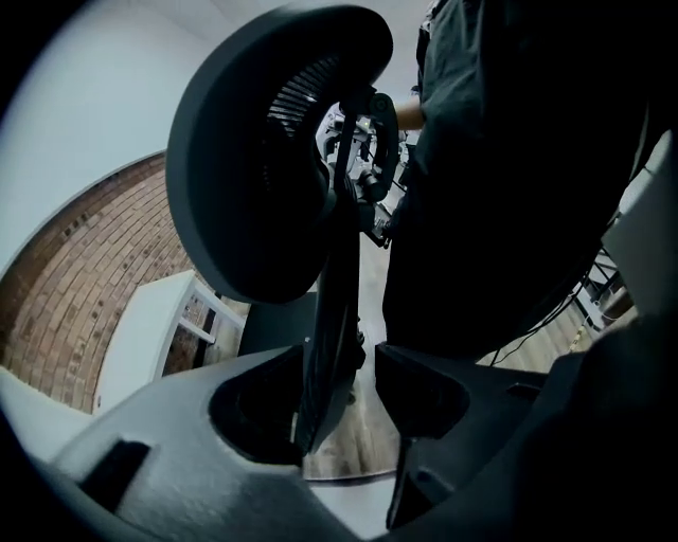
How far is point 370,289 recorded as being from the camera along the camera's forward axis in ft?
4.31

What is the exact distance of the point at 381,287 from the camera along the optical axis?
131.9cm

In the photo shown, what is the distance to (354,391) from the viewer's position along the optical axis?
81.5 centimetres

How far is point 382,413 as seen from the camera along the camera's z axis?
0.71 meters

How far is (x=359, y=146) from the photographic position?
0.34 m

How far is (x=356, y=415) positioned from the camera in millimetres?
713
